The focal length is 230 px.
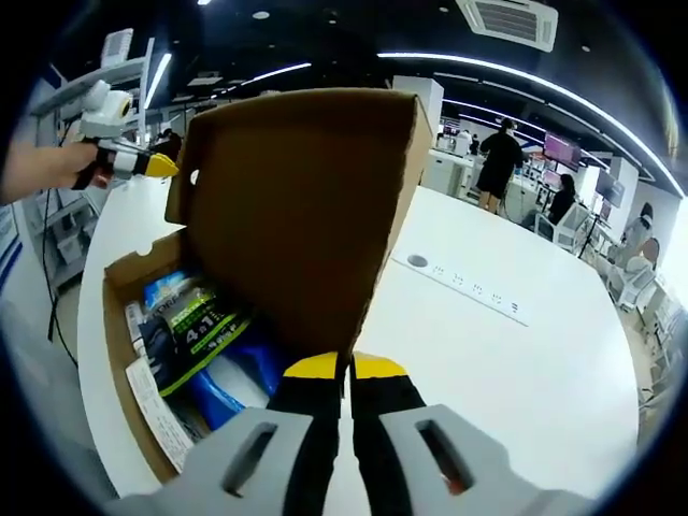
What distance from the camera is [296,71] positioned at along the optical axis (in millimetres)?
4509

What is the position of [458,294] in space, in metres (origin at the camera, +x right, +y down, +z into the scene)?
(0.193, 0.068, 0.346)

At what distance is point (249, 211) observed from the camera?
7.45 inches

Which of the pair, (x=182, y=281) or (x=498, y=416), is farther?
(x=182, y=281)

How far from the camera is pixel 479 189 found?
2.232m

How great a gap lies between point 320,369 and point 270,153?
6.27 inches

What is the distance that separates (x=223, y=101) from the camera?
4973 millimetres

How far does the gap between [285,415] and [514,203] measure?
3046 millimetres

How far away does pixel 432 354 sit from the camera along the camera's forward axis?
247 millimetres

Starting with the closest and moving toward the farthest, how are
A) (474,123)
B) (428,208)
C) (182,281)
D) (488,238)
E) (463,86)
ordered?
(182,281)
(488,238)
(428,208)
(463,86)
(474,123)

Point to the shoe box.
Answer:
(117, 355)

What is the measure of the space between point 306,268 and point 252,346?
0.084 meters

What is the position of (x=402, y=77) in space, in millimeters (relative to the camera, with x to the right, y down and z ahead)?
(1435, -4378, 4239)

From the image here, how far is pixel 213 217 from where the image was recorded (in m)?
0.229

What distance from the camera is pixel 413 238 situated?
50.4 cm

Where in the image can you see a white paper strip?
[156, 402]

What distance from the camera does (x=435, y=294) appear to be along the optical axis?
34.4cm

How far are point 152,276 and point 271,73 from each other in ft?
21.897

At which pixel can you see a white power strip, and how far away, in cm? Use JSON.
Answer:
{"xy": [462, 290], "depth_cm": 35.5}

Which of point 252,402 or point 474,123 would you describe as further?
point 474,123

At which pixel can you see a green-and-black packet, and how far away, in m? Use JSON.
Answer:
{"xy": [199, 323], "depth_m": 0.175}
